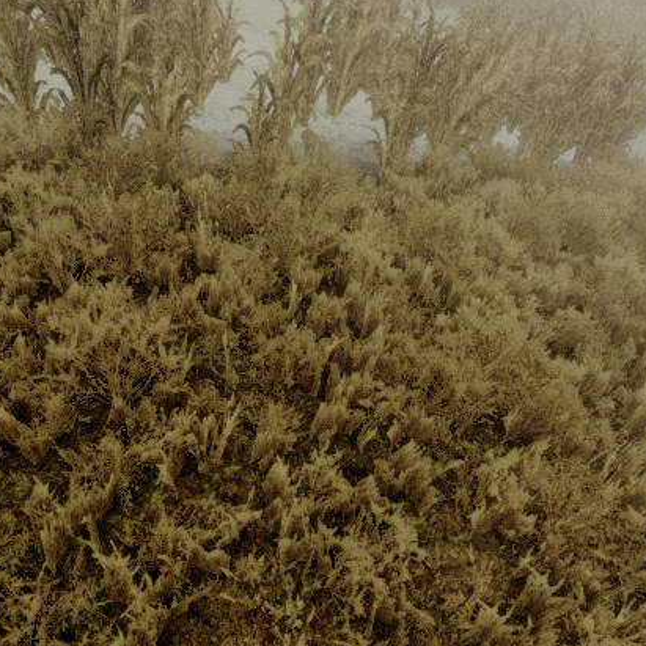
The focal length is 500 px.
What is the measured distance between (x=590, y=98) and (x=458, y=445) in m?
6.32

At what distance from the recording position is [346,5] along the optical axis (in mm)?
6650

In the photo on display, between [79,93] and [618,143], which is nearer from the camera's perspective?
[79,93]

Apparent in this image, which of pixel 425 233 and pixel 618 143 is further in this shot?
pixel 618 143

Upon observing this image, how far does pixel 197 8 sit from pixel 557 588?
735 cm

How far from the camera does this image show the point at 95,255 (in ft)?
12.2

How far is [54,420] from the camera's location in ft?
9.39

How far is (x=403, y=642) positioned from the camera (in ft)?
7.87

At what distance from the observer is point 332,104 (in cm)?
793

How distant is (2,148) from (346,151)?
434cm

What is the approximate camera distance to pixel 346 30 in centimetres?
685

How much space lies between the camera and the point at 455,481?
11.3 feet

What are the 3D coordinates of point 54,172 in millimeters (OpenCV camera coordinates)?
(-2400, -1353, 4541)

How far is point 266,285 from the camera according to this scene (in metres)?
4.40

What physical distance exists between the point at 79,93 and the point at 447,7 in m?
19.6

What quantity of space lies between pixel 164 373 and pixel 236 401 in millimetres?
557

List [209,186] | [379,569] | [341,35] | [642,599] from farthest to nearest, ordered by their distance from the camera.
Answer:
[341,35] > [209,186] > [642,599] > [379,569]

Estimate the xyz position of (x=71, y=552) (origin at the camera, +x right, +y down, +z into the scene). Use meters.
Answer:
(-1.24, 1.13, 2.53)

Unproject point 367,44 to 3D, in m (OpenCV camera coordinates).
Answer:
(0.73, -4.55, 8.17)

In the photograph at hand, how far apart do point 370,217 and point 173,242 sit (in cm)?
215

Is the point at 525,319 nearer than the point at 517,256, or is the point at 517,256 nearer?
the point at 525,319

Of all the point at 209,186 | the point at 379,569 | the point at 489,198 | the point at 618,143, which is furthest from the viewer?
the point at 618,143

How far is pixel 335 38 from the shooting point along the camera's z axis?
292 inches
